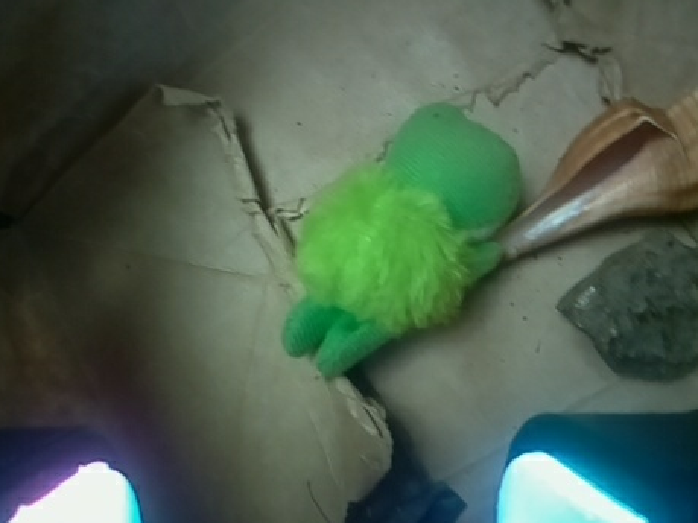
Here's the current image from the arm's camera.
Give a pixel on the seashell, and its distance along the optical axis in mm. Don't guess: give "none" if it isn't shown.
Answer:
642,166, 124 mm
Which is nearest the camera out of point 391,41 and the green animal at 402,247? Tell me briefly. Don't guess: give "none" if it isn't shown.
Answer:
The closer one is the green animal at 402,247.
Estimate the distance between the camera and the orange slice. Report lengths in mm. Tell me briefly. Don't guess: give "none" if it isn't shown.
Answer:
none
